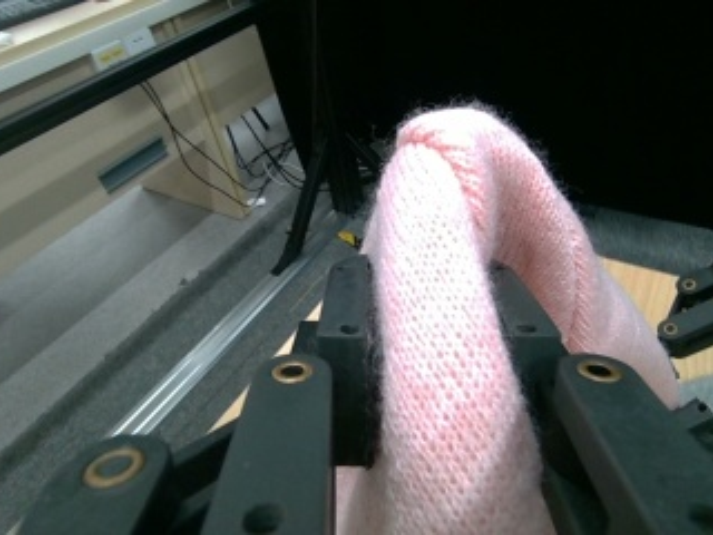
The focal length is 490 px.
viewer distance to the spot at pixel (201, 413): 3.8 ft
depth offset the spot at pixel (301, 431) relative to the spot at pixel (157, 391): -3.8 ft
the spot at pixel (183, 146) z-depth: 4.8 ft
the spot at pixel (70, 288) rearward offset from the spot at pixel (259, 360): 1.0 ft
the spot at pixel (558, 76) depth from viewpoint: 3.9 ft
